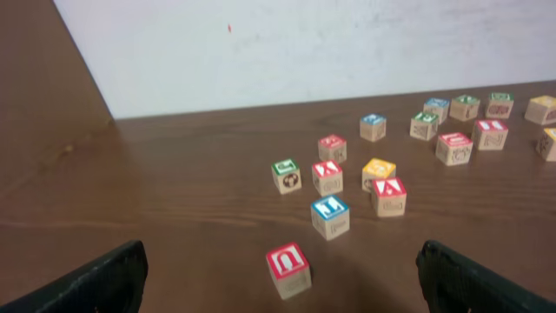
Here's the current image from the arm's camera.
From where the picture was taken, the block at [287, 261] is about 9.7 inches away.
The true width of the block at [287, 261] is 1.3 inches.
Width-wise, the blue-faced cube at [373, 122] comes in at 1.5 inches.
The 3D distance between the block at [287, 261] and the blue-faced cube at [373, 122] comes to 10.6 inches.
